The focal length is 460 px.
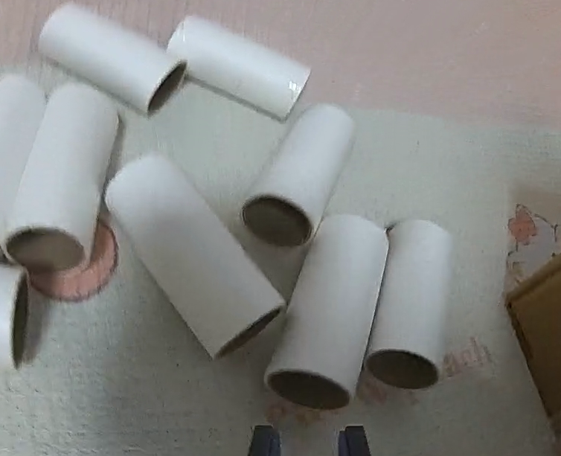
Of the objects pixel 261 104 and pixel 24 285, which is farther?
pixel 261 104

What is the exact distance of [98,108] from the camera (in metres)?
0.236

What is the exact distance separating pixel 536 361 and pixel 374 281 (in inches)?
6.04

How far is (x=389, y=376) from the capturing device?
243 mm

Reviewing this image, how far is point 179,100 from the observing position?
1.002 ft

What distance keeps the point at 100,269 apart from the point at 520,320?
288 millimetres

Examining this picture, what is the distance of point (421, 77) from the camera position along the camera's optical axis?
16.17 inches

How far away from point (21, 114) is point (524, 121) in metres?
0.503

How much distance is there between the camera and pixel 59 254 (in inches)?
7.97

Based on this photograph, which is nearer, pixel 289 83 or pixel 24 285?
pixel 24 285

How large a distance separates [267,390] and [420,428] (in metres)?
0.094

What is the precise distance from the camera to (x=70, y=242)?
203mm

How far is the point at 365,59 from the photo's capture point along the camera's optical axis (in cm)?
38.5

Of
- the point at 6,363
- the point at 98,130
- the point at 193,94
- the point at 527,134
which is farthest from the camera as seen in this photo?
the point at 527,134

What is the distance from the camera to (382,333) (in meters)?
0.237

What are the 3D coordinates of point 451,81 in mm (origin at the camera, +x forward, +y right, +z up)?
(425, 166, 155)

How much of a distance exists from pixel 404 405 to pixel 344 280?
0.080 meters

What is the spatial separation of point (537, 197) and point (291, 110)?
28.8 cm

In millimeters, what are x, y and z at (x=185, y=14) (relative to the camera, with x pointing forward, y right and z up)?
(330, -76, 172)

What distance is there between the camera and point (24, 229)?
7.62 inches

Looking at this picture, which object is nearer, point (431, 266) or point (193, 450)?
point (193, 450)

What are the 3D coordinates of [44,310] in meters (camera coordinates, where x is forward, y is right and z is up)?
(0.193, -0.112, -0.033)

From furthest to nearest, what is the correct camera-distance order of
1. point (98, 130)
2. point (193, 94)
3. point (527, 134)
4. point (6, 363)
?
point (527, 134), point (193, 94), point (98, 130), point (6, 363)
